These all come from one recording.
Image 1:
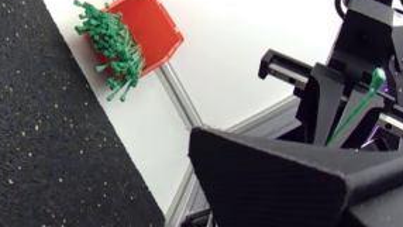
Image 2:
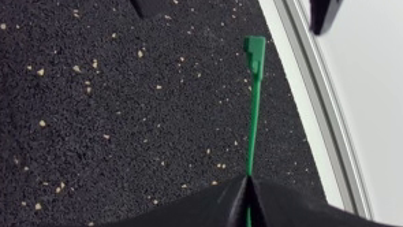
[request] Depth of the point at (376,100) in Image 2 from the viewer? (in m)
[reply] I'd estimate 0.478m.
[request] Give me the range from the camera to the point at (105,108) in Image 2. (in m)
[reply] Its depth is about 0.250m.
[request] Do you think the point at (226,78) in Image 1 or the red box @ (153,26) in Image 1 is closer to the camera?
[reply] The red box @ (153,26) in Image 1.
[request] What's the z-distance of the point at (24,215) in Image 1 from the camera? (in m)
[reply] Estimated at 0.288m.
